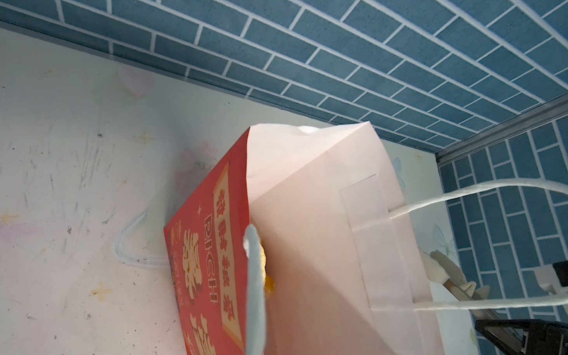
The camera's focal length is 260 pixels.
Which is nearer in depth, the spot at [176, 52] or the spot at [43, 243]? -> The spot at [43, 243] is nearer the lens.
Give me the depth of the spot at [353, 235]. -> About 23.4 centimetres from the camera.
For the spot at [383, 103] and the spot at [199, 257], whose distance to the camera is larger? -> The spot at [383, 103] is more distant.
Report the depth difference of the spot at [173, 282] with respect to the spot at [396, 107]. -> About -32.0 centimetres.
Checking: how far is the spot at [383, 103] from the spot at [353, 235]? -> Approximately 46.8 centimetres.
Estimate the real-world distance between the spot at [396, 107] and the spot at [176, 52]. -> The distance is about 47.9 centimetres.
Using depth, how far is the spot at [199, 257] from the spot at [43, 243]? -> Roughly 23.2 centimetres.
